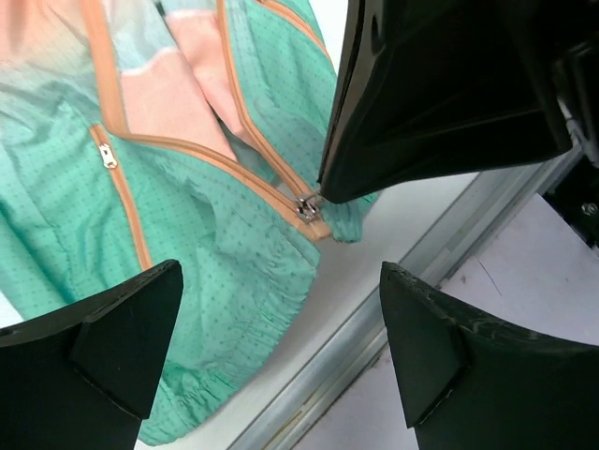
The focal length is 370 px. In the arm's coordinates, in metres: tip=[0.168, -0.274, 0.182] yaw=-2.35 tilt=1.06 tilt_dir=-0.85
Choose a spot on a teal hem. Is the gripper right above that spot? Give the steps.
Teal hem: at (234, 309)
Where the gripper would land: (277, 271)
Gap right in the picture ≈ -0.021 m
Gap up in the picture ≈ -0.019 m
Picture right, in the arm's axes = (cos(yaw), sin(yaw)) = (cos(-2.35), sin(-2.35)) = (-0.703, -0.711)
Picture up, in the arm's axes = (-sin(yaw), cos(yaw)) = (0.711, -0.703)
Move = gap right × picture right + gap up × picture up = -0.021 × (-0.703, -0.711) + (-0.019) × (0.711, -0.703) = (0.001, 0.028) m
New position = tip + move = (0.168, -0.274) + (0.001, 0.028) = (0.169, -0.246) m
Distance to move = √(0.001² + 0.028²) = 0.028 m
Lined up (within 0.02 m)? 0.028 ≥ 0.02, so no
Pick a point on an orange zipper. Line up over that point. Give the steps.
Orange zipper: at (110, 157)
Where the gripper would land: (277, 271)
Gap right in the picture ≈ -0.133 m
Gap up in the picture ≈ 0.103 m
Picture right, in the arm's axes = (cos(yaw), sin(yaw)) = (cos(-2.35), sin(-2.35)) = (-0.703, -0.711)
Picture up, in the arm's axes = (-sin(yaw), cos(yaw)) = (0.711, -0.703)
Move = gap right × picture right + gap up × picture up = -0.133 × (-0.703, -0.711) + 0.103 × (0.711, -0.703) = (0.167, 0.022) m
New position = tip + move = (0.168, -0.274) + (0.167, 0.022) = (0.335, -0.252) m
Distance to move = √(0.167² + 0.022²) = 0.168 m
Lined up before the move (within 0.02 m)? 0.168 ≥ 0.02, so no
